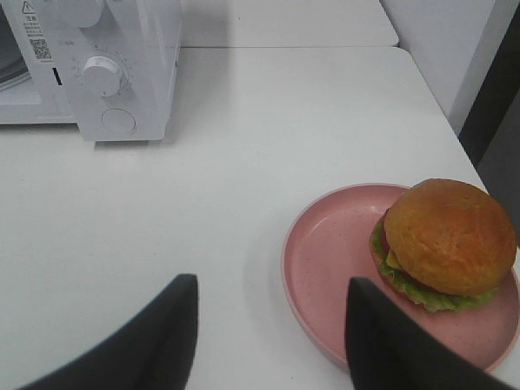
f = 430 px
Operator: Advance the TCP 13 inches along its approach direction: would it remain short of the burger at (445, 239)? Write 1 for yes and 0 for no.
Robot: 0
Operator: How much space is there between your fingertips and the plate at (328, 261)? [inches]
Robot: 11.6 inches
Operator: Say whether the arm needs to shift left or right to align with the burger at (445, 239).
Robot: right
